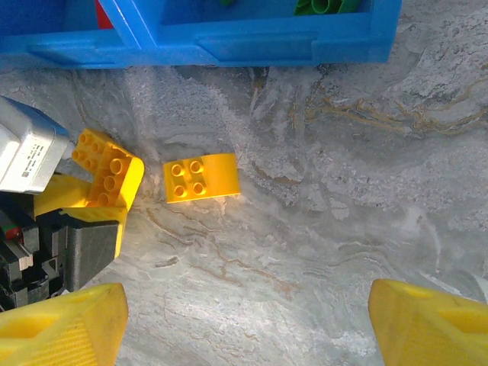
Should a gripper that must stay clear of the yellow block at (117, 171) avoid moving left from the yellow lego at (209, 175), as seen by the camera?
yes
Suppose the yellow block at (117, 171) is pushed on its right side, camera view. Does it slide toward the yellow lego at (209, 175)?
no
